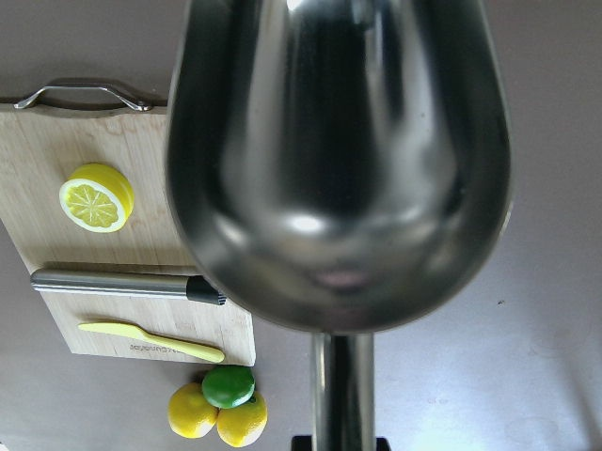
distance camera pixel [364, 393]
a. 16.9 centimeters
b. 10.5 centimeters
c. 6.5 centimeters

b

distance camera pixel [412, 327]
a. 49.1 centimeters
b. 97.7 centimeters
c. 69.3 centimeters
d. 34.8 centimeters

a

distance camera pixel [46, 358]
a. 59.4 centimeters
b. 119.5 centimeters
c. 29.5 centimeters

a

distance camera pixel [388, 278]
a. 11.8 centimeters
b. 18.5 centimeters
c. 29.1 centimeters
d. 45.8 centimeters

a

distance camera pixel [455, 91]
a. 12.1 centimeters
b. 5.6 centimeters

a

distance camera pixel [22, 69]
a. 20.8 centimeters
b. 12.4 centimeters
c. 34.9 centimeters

c

